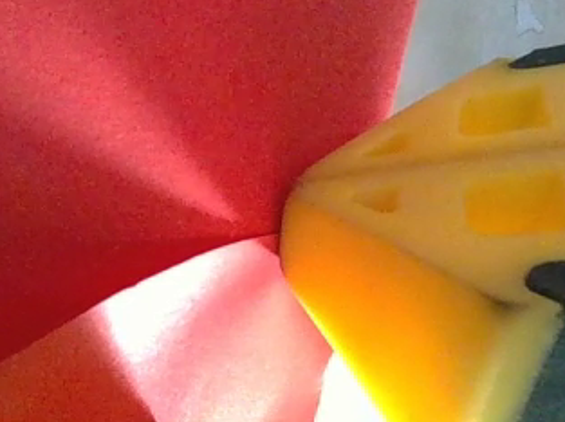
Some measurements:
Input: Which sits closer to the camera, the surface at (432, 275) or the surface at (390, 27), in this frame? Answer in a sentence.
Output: The surface at (432, 275) is nearer the lens.
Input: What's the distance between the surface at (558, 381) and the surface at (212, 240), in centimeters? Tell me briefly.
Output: Around 4 cm, point to point.
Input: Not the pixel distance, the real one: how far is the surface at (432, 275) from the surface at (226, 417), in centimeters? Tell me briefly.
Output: approx 4 cm
